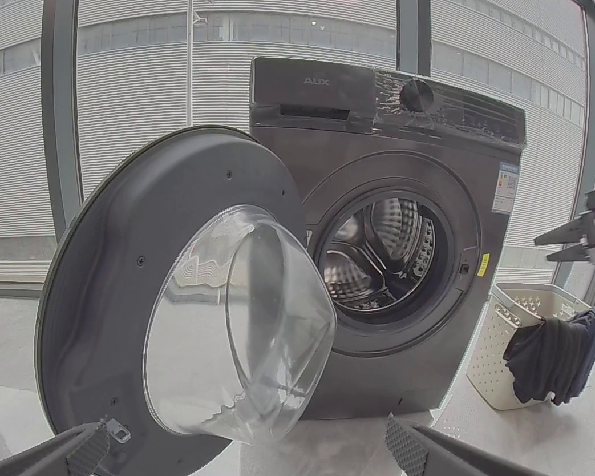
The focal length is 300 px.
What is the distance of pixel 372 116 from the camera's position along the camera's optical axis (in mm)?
514

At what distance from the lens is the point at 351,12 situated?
113.7cm

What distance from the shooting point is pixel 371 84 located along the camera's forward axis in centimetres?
50.4

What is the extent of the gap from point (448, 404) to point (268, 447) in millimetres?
591

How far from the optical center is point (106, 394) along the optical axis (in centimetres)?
18.5

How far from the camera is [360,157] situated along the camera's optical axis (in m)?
0.539

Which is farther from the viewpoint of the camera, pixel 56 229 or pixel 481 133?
pixel 56 229

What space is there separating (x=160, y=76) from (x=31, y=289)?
1.228m

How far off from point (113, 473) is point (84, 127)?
1.358m

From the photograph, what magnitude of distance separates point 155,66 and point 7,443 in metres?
1.421

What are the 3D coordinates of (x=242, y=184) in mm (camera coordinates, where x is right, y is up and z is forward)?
(-57, 58, 313)

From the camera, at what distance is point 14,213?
3.474 feet

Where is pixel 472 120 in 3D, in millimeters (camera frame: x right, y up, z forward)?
(348, 233, 542)

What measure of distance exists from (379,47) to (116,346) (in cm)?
145.2

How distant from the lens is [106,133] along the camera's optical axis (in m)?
1.091

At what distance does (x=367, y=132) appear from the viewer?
0.525 meters

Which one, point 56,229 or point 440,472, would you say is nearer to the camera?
point 440,472

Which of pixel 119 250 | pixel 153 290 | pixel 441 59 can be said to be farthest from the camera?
pixel 441 59

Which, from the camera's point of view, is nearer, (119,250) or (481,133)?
(119,250)

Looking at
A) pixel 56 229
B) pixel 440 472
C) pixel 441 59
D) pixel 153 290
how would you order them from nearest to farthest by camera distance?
pixel 440 472
pixel 153 290
pixel 56 229
pixel 441 59

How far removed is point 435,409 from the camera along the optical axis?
78.3 cm

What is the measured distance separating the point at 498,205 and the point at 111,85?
4.609 feet

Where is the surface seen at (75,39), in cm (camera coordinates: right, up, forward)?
(-90.4, 91.0, 94.2)
